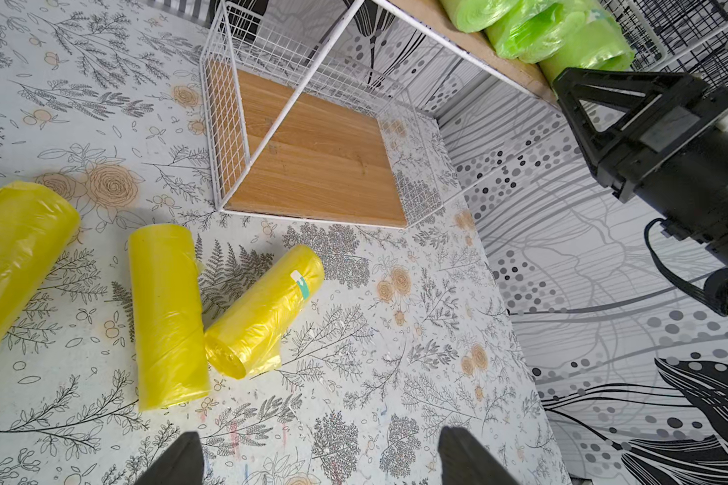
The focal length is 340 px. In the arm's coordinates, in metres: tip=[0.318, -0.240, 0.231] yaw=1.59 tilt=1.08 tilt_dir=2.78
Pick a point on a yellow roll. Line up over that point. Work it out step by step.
Yellow roll: at (166, 314)
Spot straight below the gripper: (155, 444)
Offset right in the image: about -0.018 m (measured parallel to the ground, though from here the point appears right of the landing spot)
Offset up in the image: about 0.081 m
Image right, in the arm's axes = (cos(yaw), sin(yaw)) = (cos(1.59), sin(1.59)) = (-0.019, 1.000)
Image up, in the arm's axes = (-sin(yaw), cos(yaw)) = (-1.000, -0.019)
Move = offset right * image right + offset up * image up = -0.018 * (-0.019, 1.000) + 0.081 * (-1.000, -0.019) = (-0.081, -0.020) m
Target = tip + move = (0.318, -0.240) + (-0.081, -0.020) = (0.237, -0.260) m
Distance to move = sqrt((-0.081)^2 + (-0.020)^2) = 0.083 m
Lined up to begin with (within 0.02 m)? 0.083 >= 0.02, so no
